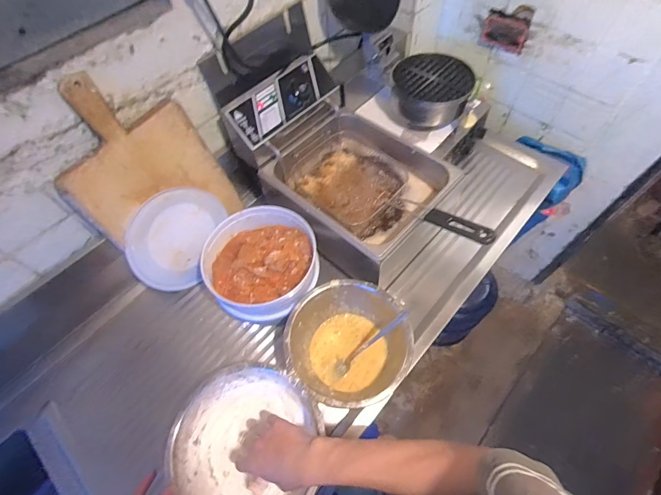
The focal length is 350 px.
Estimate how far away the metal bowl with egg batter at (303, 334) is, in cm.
63.4
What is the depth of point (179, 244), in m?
0.69
